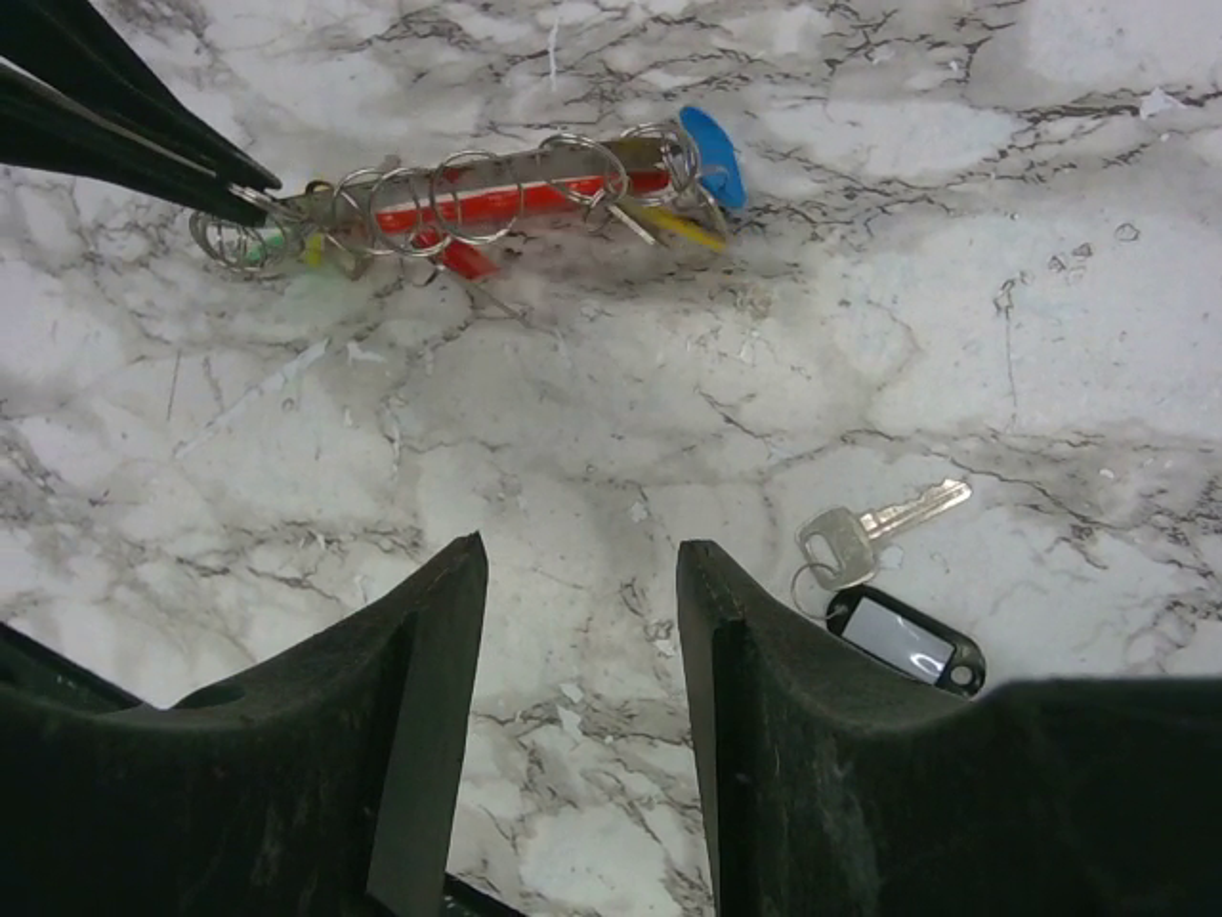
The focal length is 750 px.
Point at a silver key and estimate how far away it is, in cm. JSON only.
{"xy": [850, 535], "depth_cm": 23.4}
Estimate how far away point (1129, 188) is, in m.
0.213
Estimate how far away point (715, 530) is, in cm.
24.9
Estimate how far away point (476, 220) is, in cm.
24.5
